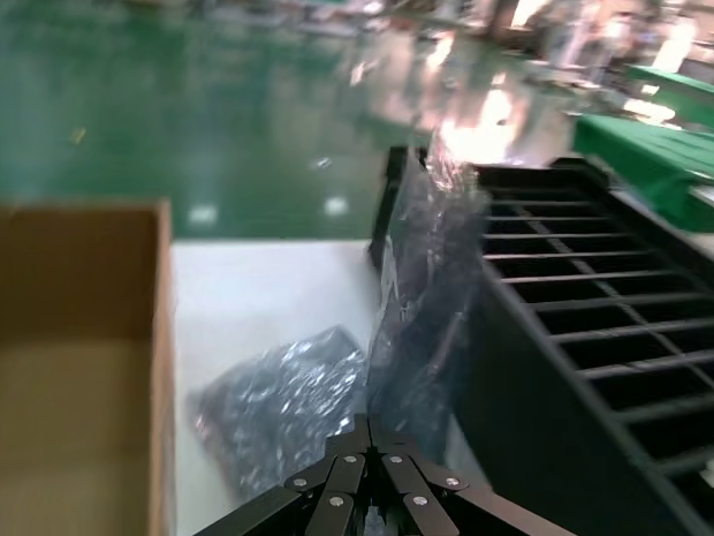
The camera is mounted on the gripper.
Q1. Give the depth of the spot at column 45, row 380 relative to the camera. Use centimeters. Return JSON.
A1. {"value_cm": 38.3}

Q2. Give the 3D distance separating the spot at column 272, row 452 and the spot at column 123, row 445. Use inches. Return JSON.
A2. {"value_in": 4.6}

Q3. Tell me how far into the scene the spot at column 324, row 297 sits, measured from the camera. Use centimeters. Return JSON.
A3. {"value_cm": 54.9}

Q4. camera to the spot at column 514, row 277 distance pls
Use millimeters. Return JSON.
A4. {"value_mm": 463}

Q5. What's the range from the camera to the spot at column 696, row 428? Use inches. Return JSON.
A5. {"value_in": 13.9}

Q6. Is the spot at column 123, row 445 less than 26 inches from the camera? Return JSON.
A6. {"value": true}

